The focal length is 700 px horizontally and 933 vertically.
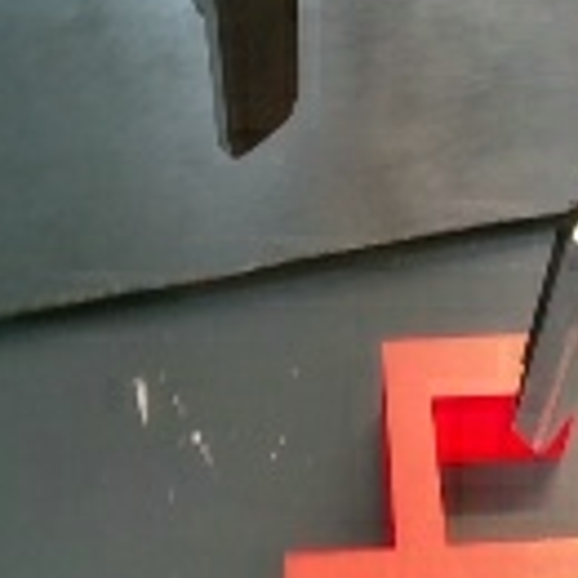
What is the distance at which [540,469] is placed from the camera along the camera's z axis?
0.247 metres

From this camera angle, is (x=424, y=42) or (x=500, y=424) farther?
(x=424, y=42)

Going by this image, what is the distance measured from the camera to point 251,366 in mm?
284

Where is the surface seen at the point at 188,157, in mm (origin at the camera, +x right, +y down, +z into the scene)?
(-41, -41, 303)

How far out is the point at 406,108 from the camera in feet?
1.004

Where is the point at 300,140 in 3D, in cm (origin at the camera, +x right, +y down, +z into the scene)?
(0.5, -4.7, 30.5)

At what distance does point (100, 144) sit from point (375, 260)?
0.122m

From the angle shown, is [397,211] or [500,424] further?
[397,211]

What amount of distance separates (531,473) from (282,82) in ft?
0.472

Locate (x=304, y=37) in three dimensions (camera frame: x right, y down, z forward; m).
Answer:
(0.007, -0.079, 0.304)

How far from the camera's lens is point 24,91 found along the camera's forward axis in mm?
300

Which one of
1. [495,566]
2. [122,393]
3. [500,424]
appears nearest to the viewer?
[495,566]

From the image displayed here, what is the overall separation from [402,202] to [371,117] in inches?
1.19

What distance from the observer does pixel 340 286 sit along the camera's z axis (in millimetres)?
305

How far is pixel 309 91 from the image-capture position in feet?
0.999

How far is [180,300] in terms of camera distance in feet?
1.010

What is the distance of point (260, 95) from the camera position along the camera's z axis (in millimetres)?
174

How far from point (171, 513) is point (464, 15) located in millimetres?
199

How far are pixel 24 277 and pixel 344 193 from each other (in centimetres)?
13.7

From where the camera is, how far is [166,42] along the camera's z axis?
11.89 inches

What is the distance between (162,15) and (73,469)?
143mm

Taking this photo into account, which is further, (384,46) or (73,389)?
(384,46)

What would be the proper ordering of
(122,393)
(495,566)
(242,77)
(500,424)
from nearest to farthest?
(242,77), (495,566), (500,424), (122,393)
